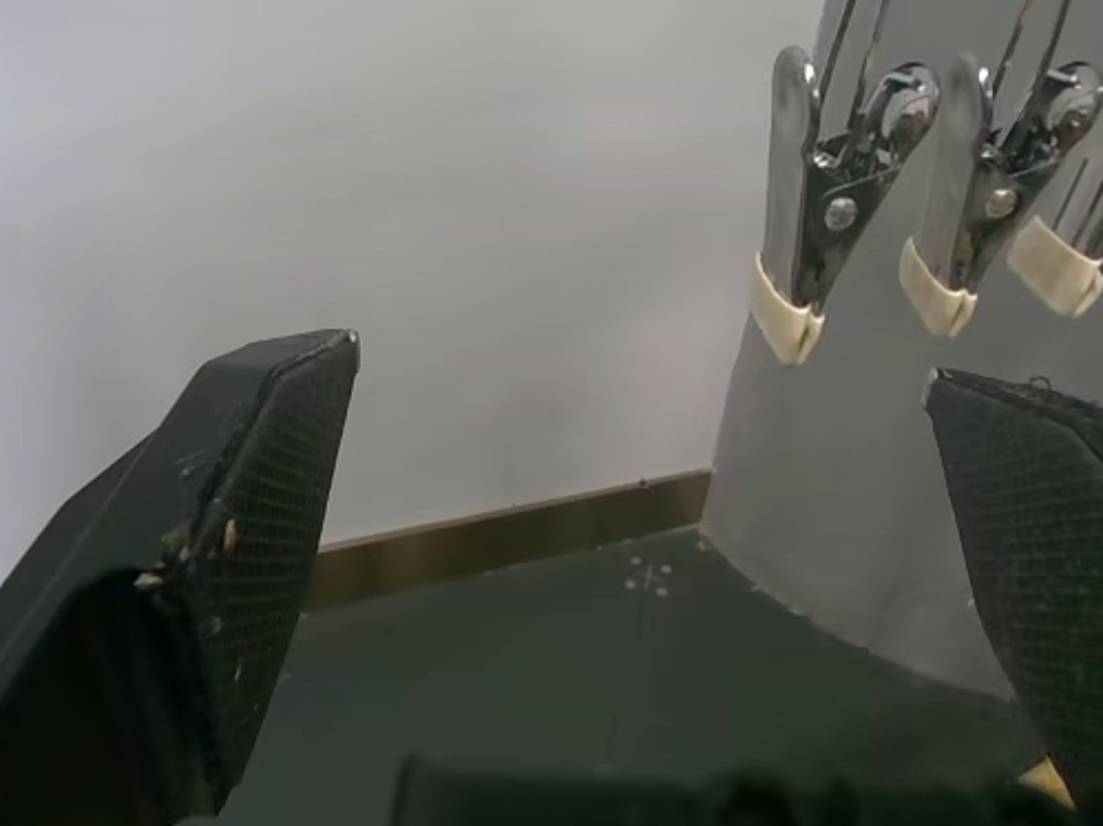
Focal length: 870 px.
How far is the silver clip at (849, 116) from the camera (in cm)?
18.8
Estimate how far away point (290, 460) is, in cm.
8.0
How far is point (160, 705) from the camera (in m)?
0.07
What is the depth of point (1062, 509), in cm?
7.9
